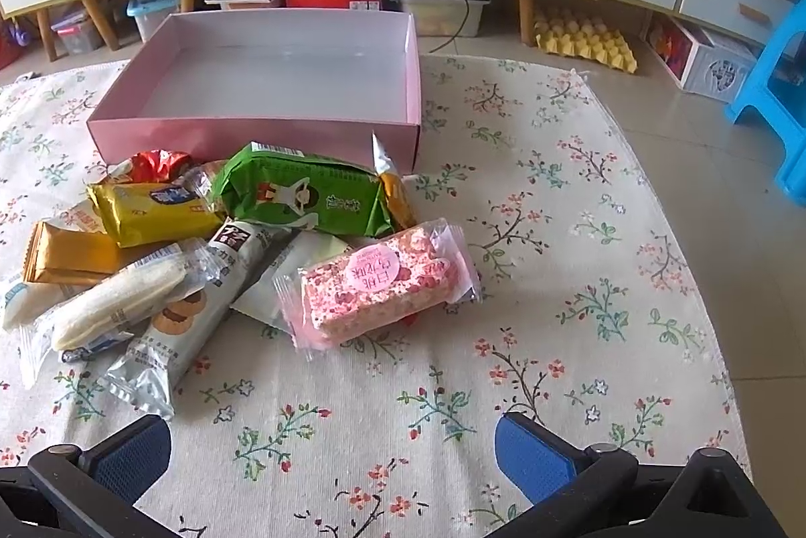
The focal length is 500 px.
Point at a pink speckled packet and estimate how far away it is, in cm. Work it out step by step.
Location: (365, 290)
Edges: (284, 318), (469, 253)
Size in pixels = √((469 − 284)² + (318 − 253)²) = 196 px
True size ≈ 10.0 cm
Depth = focal length × true size / size in pixels = 500 × 10.0 / 196 = 25.5 cm
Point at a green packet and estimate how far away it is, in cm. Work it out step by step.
Location: (268, 184)
Edges: (217, 175), (387, 207)
Size in pixels = √((387 − 217)² + (207 − 175)²) = 173 px
True size ≈ 9.8 cm
Depth = focal length × true size / size in pixels = 500 × 9.8 / 173 = 28.3 cm
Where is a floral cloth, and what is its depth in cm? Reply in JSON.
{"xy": [365, 447], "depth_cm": 23.9}
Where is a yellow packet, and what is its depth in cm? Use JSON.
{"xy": [138, 214], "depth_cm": 27.7}
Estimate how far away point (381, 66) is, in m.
0.438
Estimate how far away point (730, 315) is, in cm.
64.1
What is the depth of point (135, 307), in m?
0.250
